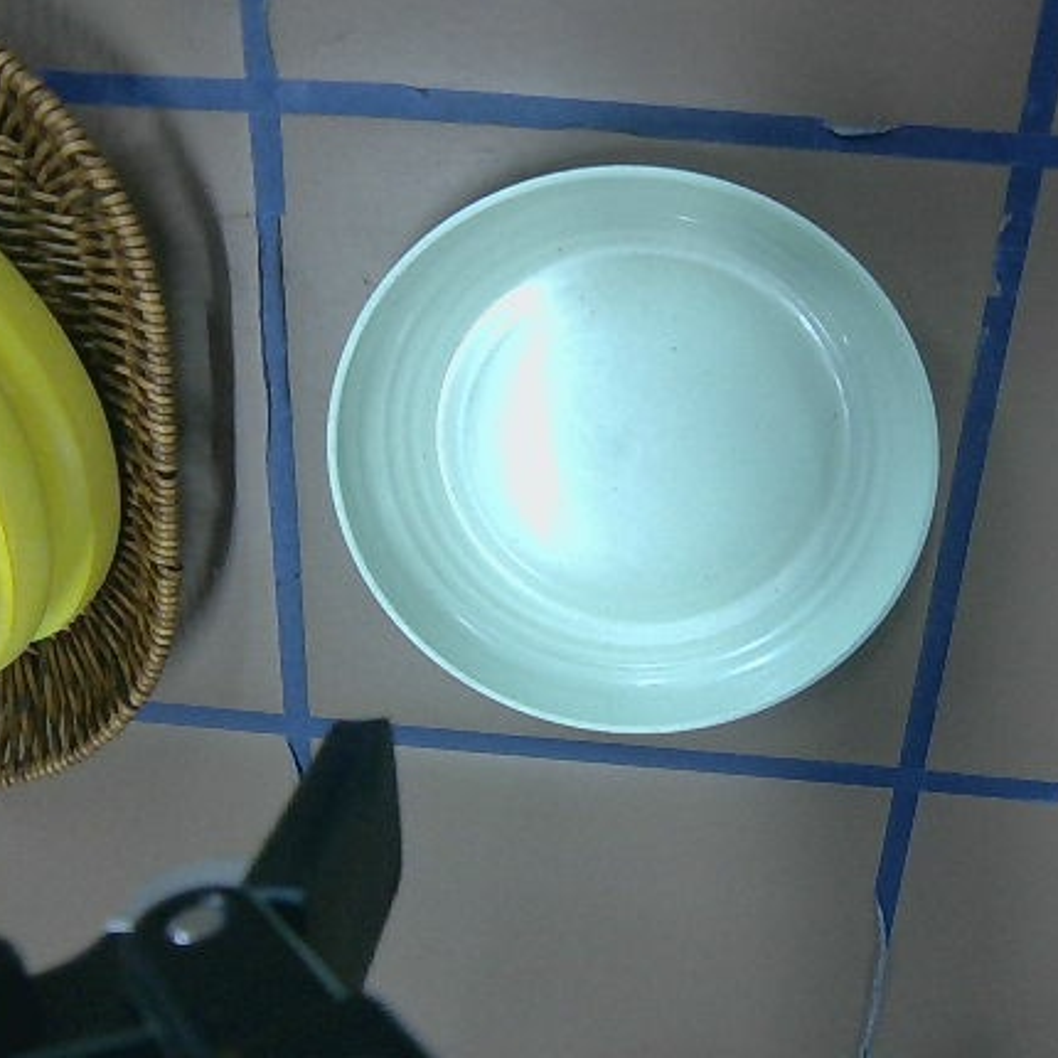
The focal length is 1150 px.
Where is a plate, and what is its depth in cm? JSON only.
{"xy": [633, 424], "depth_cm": 38.6}
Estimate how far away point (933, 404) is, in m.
0.359
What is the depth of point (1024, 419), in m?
0.384
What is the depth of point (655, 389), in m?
0.381
